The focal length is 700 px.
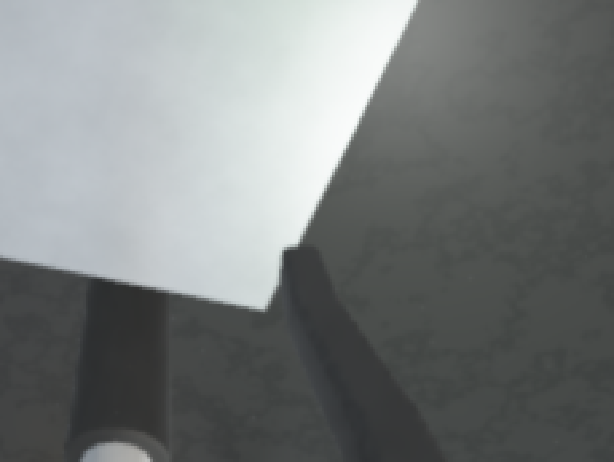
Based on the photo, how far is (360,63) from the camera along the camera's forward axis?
41.1 centimetres

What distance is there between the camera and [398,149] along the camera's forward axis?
1410 millimetres

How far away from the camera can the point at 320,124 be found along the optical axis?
1.428 feet

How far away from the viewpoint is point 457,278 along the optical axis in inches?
65.64

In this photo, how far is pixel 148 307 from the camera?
0.69m

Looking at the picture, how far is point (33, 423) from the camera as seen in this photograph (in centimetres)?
182.0

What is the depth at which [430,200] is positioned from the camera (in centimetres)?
150.8
